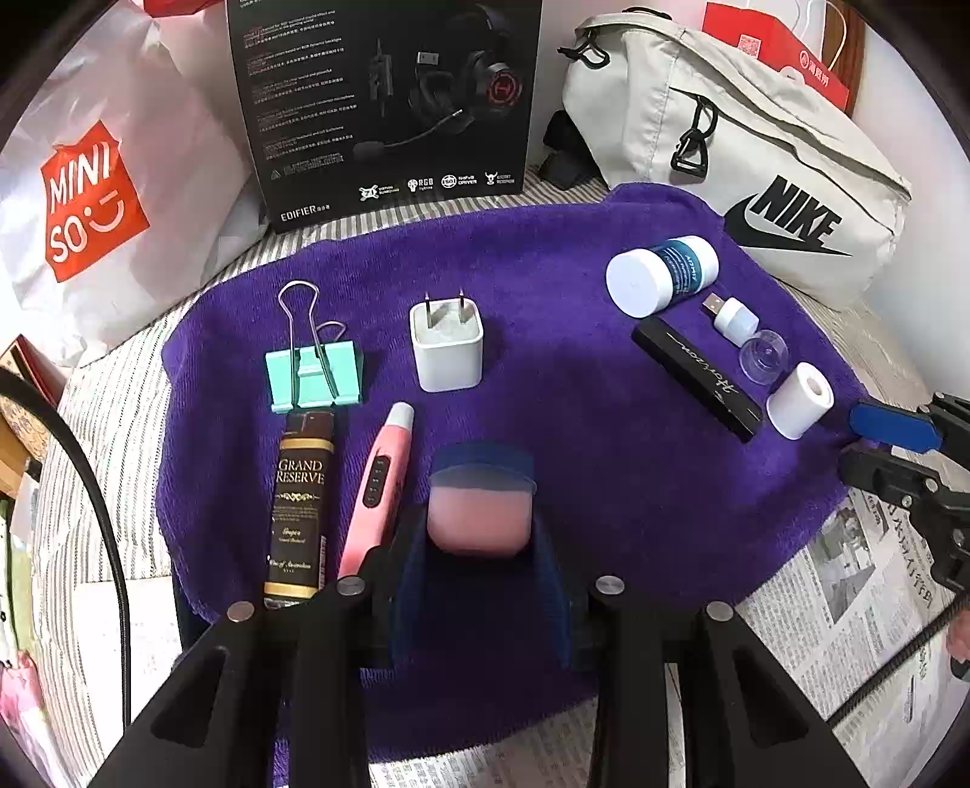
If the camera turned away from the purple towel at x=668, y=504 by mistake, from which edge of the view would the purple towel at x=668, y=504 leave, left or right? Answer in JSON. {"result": "right"}
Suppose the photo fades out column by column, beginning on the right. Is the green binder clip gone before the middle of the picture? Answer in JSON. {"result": "no"}
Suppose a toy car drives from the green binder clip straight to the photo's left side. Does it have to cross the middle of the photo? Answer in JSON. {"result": "no"}
